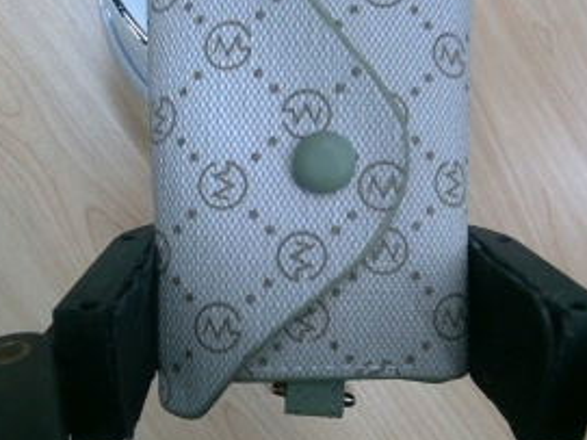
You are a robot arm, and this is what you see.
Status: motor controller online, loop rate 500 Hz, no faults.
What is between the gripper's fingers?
A grey patterned pouch
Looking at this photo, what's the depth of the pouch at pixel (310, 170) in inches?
roughly 3.1 inches
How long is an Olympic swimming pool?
An Olympic swimming pool is 50 metres long.
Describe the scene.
A grey pouch with a repeating circular monogram, green trim and a round green button sits between two dark gripper fingers. Below it is a light wood-grain surface. Part of a shiny, curved metallic object shows at the upper left.
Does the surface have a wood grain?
Yes, a light wood grain
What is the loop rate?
The loop rate is 500 Hz.
